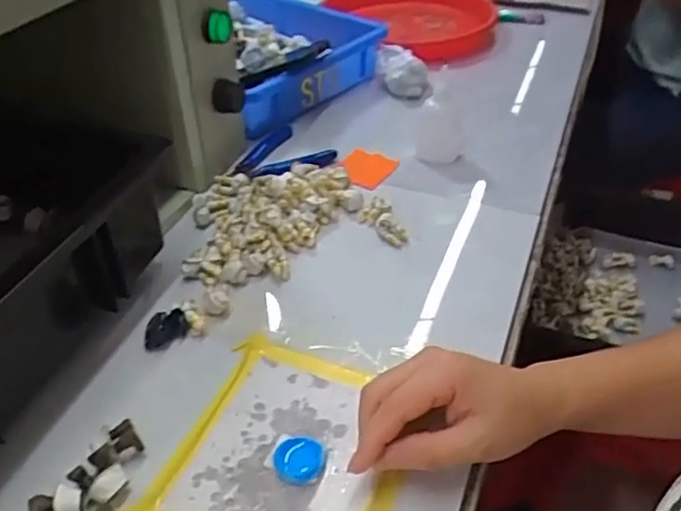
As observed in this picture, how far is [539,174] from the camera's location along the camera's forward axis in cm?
63.4

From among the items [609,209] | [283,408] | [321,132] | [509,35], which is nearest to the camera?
[283,408]

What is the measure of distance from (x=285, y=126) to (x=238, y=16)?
1.064 ft

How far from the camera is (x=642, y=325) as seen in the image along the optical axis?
30.91 inches

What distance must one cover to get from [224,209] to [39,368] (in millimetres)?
203

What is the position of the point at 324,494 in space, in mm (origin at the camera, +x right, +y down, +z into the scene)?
(-9, 137, 357)

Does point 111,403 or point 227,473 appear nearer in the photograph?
point 227,473

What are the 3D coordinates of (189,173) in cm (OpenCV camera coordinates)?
(-14.0, -7.6, 57.8)

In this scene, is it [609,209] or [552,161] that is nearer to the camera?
[552,161]

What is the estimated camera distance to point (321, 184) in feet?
1.890

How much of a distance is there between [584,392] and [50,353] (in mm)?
360

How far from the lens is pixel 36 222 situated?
1.721 feet

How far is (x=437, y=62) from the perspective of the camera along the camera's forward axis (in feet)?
2.718

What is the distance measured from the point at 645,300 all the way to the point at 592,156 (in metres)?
0.336

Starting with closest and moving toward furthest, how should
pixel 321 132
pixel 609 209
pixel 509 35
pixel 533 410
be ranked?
pixel 533 410
pixel 321 132
pixel 509 35
pixel 609 209

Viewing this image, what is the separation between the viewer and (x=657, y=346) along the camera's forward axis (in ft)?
1.348

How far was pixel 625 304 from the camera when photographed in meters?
0.804

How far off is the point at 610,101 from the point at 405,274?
736 millimetres

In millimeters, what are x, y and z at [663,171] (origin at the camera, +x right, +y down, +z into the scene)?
(586, -152, 1116)

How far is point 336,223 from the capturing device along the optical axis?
22.18 inches

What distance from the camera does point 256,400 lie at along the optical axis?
407mm

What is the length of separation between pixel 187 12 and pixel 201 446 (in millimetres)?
352
